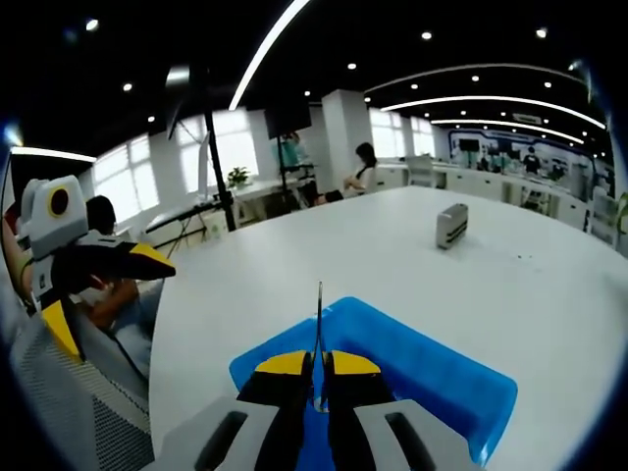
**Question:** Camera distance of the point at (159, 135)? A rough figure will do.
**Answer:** about 2.7 m

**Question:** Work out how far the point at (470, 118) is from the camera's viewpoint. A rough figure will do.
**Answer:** about 3.9 m

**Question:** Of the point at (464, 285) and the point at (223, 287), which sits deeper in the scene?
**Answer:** the point at (223, 287)

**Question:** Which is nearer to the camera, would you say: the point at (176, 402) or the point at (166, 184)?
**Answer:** the point at (176, 402)

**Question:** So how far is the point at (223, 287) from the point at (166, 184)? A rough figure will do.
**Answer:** about 4.1 m

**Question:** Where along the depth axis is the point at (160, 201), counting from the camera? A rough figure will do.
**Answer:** about 3.1 m

